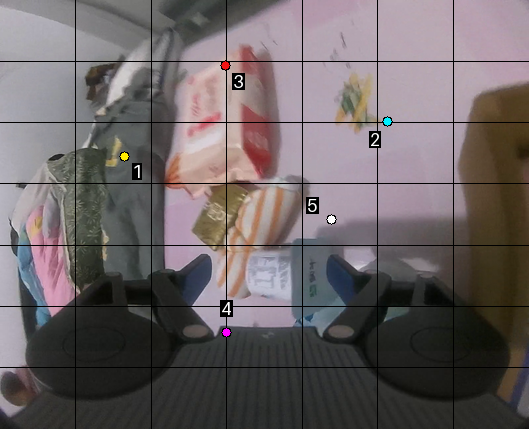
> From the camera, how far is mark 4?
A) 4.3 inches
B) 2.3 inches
B) 2.3 inches
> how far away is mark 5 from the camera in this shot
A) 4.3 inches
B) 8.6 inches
B) 8.6 inches
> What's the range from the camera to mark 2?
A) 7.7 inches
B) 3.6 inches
A) 7.7 inches
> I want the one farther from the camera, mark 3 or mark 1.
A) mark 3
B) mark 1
B) mark 1
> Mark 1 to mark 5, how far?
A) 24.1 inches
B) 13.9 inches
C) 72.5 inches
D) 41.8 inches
B) 13.9 inches
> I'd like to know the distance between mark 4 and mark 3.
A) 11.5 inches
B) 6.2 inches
A) 11.5 inches
